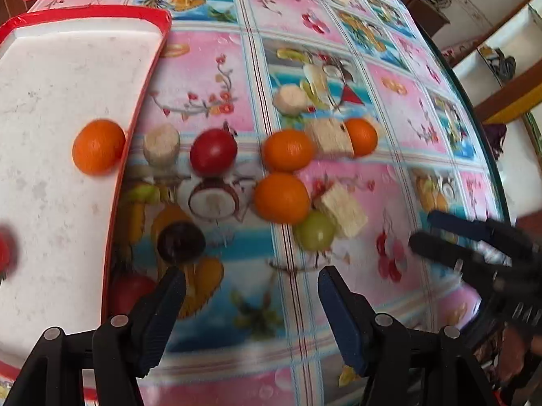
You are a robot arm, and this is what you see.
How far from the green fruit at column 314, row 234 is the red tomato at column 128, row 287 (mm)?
115 millimeters
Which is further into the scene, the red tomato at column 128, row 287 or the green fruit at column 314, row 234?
The green fruit
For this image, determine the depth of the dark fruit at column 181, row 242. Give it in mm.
132 millimeters
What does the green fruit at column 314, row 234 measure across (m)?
0.026 meters
